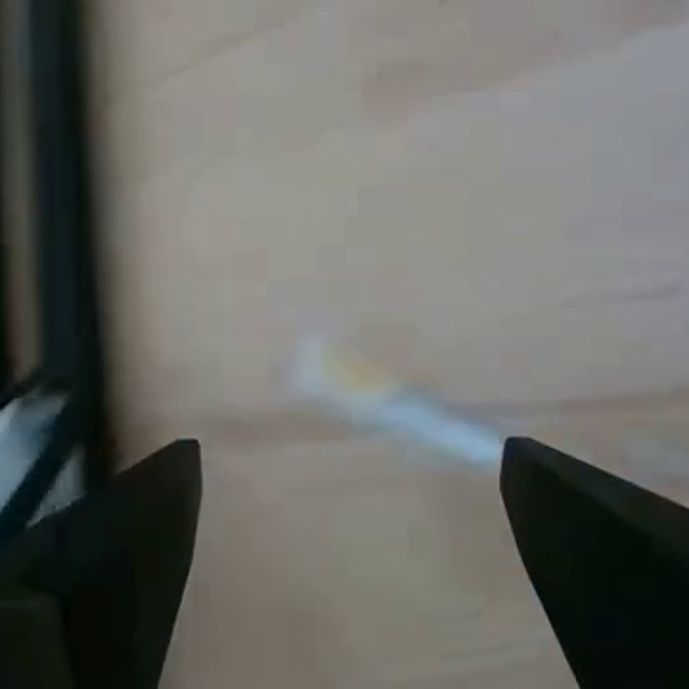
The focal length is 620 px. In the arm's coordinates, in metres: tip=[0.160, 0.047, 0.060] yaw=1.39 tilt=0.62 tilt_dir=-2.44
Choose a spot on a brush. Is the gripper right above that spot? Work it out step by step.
Brush: at (391, 399)
Where the gripper would land: (467, 420)
Error right in the picture ≈ -0.024 m
Error up in the picture ≈ 0.006 m
Picture right, in the arm's axes = (cos(yaw), sin(yaw)) = (cos(1.39), sin(1.39)) = (0.180, 0.984)
Picture up, in the arm's axes = (-sin(yaw), cos(yaw)) = (-0.984, 0.180)
Move = error right × picture right + error up × picture up = -0.024 × (0.180, 0.984) + 0.006 × (-0.984, 0.180) = (-0.010, -0.023) m
Target = tip + move = (0.160, 0.047) + (-0.010, -0.023) = (0.150, 0.024) m
Distance to move = √((-0.010)² + (-0.023)²) = 0.025 m
Lined up (within 0.02 m)? 0.025 ≥ 0.02, so no
